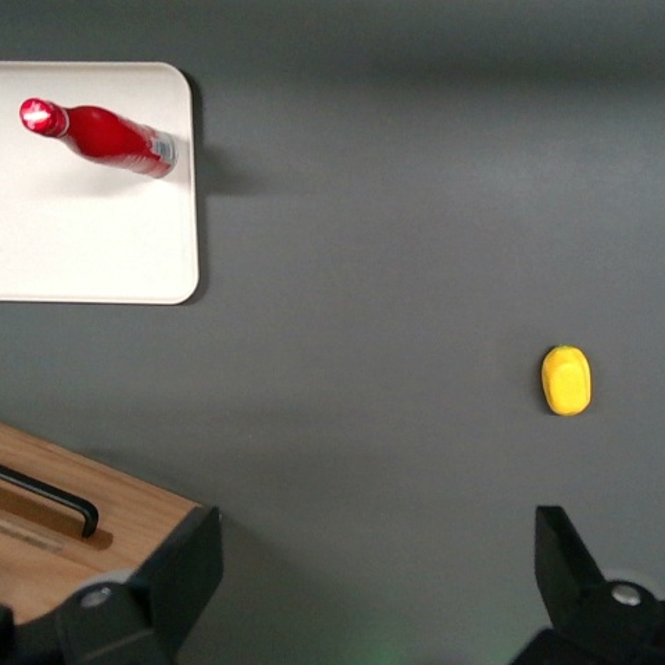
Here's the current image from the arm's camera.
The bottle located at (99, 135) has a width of 1.9 inches.
